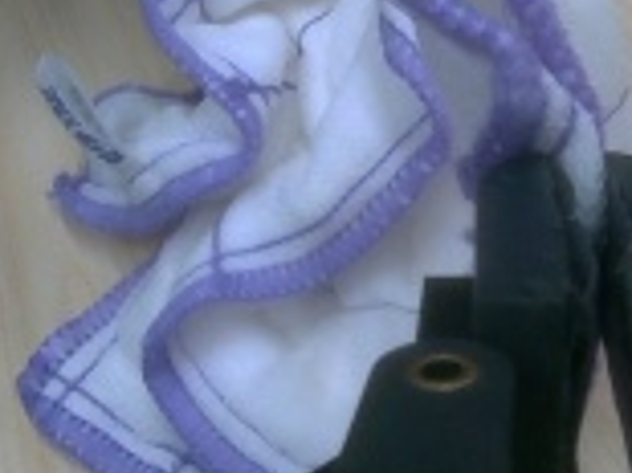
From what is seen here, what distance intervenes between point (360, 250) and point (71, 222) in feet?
0.31

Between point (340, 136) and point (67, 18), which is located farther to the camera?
point (67, 18)

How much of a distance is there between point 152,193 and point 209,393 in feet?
0.14

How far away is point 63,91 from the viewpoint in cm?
19.5

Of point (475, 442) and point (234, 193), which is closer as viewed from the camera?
point (475, 442)

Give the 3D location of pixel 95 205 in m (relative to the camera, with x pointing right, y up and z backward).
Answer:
(-0.048, 0.007, -0.216)

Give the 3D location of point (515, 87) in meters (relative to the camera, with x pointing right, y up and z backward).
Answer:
(0.022, 0.017, -0.097)

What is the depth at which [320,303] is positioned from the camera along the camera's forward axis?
17.0 cm

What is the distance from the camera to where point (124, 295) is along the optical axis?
0.676ft

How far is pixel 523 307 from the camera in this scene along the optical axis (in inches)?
2.79

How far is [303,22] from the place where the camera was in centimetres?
18.4

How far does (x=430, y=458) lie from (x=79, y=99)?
0.507 ft

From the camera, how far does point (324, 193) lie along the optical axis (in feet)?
0.55

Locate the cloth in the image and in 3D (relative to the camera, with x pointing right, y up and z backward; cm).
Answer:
[279,148], at (-0.6, 1.7, -17.4)

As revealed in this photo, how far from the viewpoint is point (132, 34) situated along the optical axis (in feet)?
0.85

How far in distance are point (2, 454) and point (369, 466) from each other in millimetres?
155

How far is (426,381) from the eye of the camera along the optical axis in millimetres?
66

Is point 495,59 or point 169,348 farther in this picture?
point 169,348
